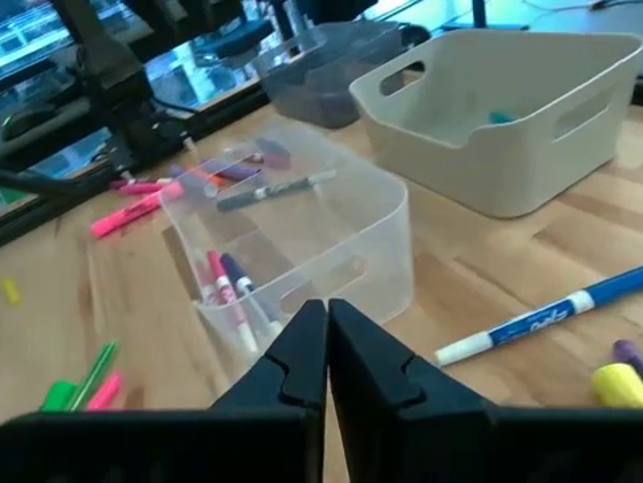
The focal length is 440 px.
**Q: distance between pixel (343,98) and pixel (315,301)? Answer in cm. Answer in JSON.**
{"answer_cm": 46.6}

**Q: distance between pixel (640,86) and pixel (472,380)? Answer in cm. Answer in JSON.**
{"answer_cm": 31.1}

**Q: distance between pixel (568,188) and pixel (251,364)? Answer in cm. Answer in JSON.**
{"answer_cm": 26.5}

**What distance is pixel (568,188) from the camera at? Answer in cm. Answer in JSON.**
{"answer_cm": 33.6}

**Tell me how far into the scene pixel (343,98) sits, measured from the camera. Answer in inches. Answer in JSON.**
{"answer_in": 20.8}

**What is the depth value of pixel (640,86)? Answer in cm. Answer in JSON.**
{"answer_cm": 38.3}

